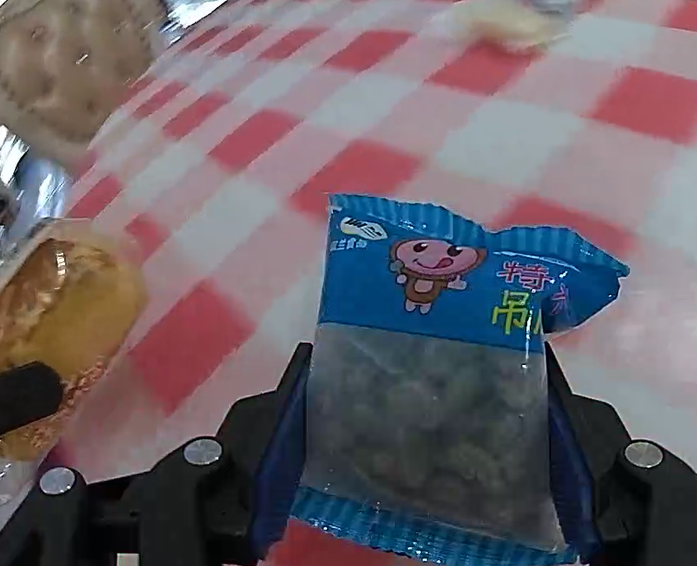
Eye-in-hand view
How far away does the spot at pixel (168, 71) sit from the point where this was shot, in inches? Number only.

21.8

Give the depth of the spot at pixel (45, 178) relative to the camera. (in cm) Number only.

319.4

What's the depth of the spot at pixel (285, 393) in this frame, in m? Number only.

0.101

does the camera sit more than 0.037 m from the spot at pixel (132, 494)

yes

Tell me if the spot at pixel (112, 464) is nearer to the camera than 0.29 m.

yes

